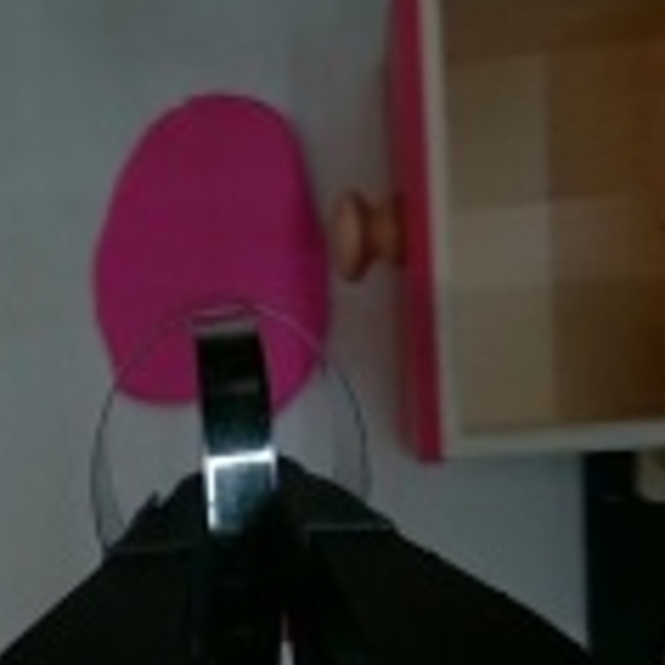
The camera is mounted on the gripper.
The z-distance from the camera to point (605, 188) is 331 millimeters.
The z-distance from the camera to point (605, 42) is 333 millimeters.
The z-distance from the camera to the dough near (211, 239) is 328 millimeters.
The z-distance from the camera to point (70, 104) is 331 millimeters.
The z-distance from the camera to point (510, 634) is 90 millimeters.
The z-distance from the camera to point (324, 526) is 116 millimeters.
